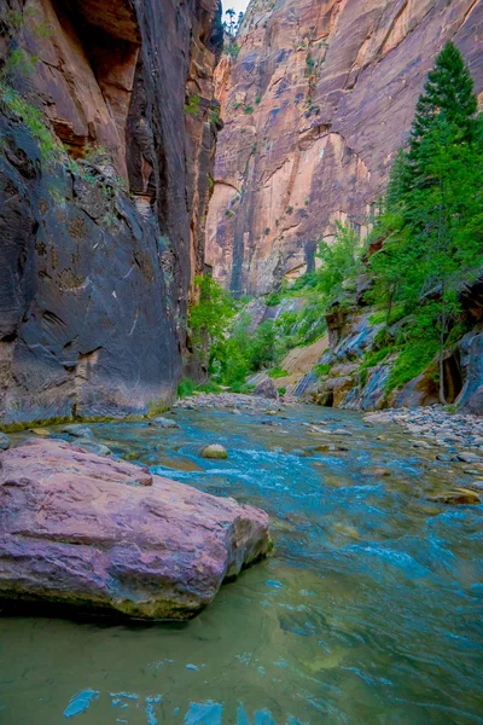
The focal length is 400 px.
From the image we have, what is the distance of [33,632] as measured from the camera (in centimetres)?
140

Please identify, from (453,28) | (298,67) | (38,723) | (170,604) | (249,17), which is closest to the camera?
(38,723)

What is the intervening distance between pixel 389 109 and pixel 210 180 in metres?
31.7

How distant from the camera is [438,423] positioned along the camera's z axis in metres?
8.34

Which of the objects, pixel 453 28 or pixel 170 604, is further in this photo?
pixel 453 28

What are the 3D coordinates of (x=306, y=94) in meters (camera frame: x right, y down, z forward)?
(8.64, -35.79, 53.50)

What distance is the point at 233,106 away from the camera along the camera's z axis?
61.0m

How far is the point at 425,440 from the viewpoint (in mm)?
6828

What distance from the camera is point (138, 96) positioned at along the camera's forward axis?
419 inches

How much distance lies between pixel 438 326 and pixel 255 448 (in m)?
8.94

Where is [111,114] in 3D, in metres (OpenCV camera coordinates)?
(-3.18, -6.08, 9.79)

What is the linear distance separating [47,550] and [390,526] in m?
2.26

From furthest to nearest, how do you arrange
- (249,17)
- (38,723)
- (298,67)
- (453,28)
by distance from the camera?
(249,17), (298,67), (453,28), (38,723)

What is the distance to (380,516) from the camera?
3.04 m

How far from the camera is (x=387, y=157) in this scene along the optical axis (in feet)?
136

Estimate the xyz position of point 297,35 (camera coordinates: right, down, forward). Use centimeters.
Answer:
(787, -4580, 5606)

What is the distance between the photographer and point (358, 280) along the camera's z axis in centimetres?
2222

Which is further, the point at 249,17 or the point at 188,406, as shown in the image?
the point at 249,17

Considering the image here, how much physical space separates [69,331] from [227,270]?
53196 mm

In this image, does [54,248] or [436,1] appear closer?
[54,248]

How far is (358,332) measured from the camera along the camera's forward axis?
1972cm

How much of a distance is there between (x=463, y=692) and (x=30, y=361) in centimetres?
522

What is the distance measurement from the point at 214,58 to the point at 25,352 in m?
20.6
